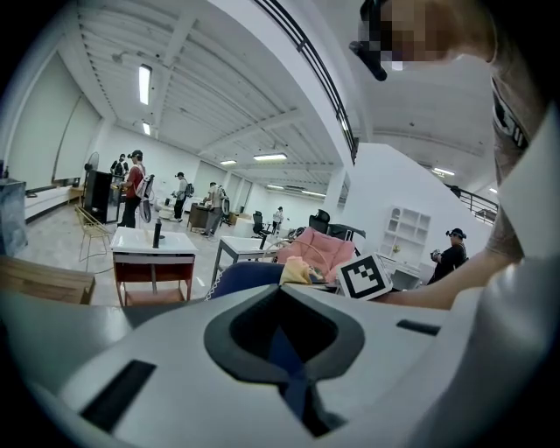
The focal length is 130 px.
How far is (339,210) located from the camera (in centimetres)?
517.8

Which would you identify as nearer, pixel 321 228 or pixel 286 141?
pixel 321 228

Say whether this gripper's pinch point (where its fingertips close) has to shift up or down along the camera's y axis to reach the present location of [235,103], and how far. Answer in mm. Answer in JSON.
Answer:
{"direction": "up", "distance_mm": 2188}

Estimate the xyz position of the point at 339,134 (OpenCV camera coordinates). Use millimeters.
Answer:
(1120, -1590, 2034)

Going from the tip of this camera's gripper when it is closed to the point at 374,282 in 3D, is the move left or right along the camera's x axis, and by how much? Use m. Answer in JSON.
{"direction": "right", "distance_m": 0.131}

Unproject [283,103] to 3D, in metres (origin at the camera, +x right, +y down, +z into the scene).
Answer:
(0.079, -1.888, 1.702)

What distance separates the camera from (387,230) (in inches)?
98.10

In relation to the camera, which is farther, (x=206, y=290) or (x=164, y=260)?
(x=206, y=290)

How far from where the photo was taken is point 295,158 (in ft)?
12.232

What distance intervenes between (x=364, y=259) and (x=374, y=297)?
58 mm

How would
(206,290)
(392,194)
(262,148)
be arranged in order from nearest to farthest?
(206,290) → (392,194) → (262,148)

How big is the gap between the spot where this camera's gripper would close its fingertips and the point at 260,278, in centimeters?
16.9

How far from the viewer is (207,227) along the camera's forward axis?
3.496 meters

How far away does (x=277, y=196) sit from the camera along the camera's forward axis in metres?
6.130

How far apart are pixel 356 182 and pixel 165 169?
655.5cm

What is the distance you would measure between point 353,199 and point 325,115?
238.2 centimetres

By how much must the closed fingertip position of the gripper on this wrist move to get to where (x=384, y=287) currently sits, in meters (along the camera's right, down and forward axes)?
(0.140, 0.040, 0.032)

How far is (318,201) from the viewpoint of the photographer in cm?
523.4

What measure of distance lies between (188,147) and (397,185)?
23.429 ft

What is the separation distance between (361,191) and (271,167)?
3100 mm

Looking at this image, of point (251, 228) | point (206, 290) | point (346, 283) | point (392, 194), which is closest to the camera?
point (346, 283)

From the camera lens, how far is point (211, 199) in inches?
134.58

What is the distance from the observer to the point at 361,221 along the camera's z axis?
301.4 cm

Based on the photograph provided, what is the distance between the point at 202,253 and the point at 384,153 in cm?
531.4

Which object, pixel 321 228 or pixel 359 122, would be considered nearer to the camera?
pixel 321 228

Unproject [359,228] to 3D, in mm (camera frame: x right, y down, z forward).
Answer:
(2059, 211, 3025)

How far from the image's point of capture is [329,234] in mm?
2187
